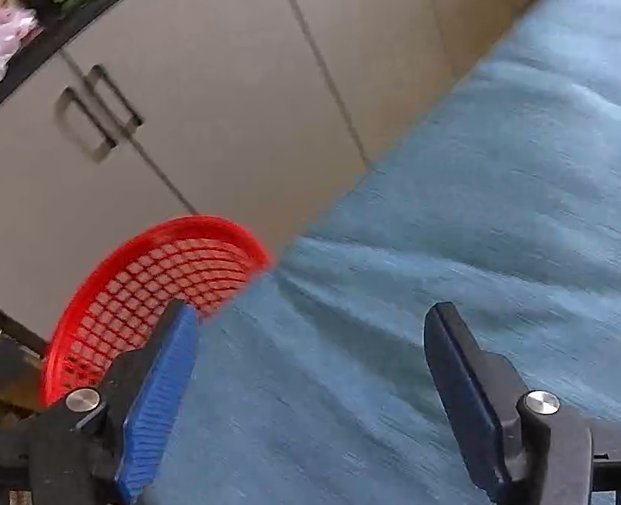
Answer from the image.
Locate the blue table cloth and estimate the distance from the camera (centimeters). (583, 196), 15.9 cm
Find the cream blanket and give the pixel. This image doesn't seem to have a cream blanket in it.
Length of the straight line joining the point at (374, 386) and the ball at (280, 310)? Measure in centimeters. I don't see any ball in this image.
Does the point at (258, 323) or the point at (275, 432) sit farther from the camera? The point at (258, 323)
